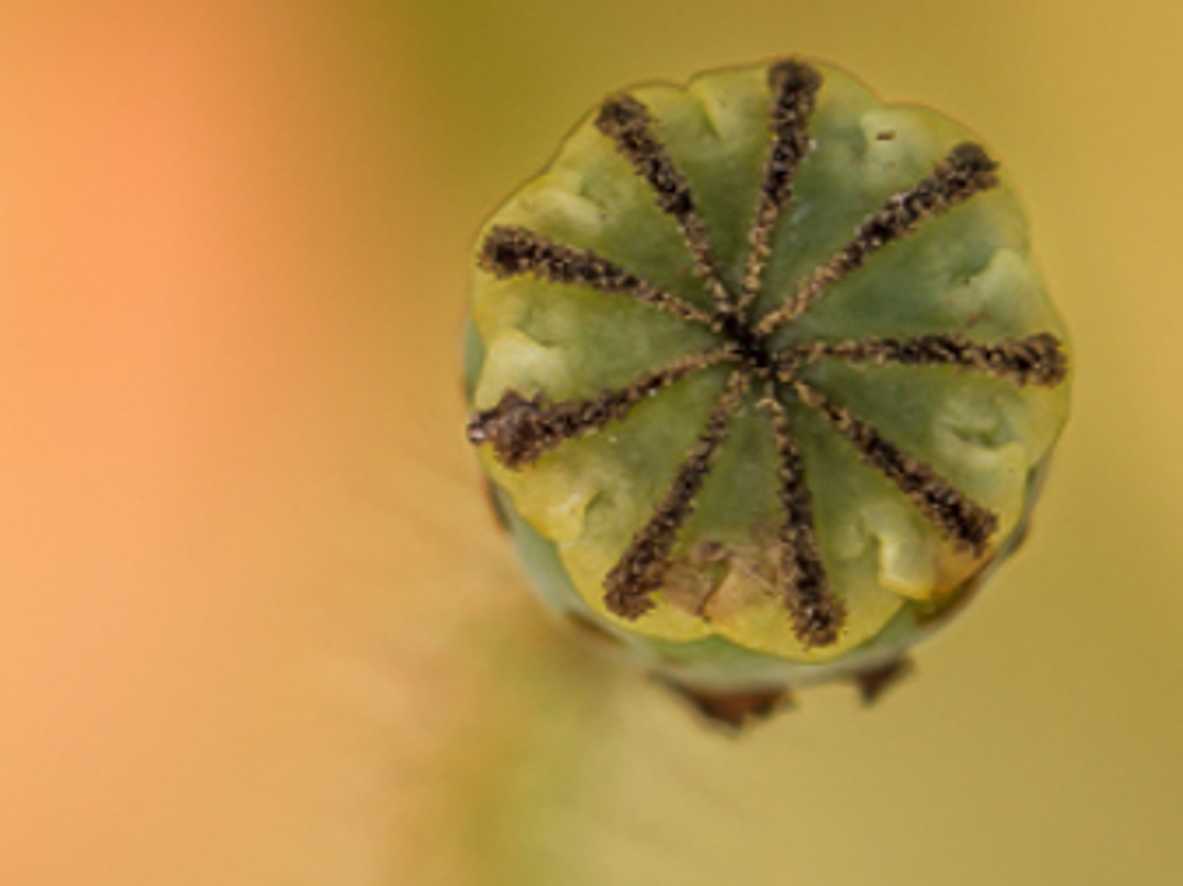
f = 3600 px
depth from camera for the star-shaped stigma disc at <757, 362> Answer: That's 6.1cm.
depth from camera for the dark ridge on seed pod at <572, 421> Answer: That's 6.1cm.
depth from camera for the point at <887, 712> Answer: That's 7.3cm.
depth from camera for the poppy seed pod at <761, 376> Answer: That's 6.1cm.
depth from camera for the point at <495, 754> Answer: That's 7.3cm.
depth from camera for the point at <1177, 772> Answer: That's 7.4cm.
